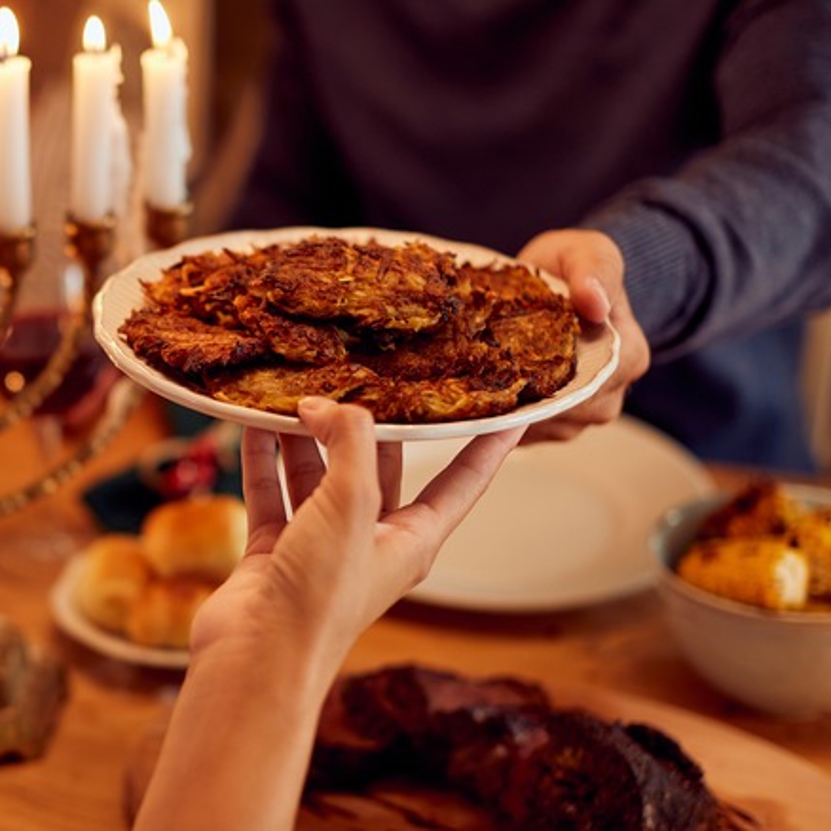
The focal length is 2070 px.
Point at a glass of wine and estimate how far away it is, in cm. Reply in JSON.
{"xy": [61, 403], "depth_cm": 131.4}
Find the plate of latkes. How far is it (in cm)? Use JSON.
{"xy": [351, 331], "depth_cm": 96.6}
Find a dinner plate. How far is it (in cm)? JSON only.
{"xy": [181, 395], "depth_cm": 90.5}
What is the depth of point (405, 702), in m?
1.080
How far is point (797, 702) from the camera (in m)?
1.136
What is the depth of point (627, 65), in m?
1.545
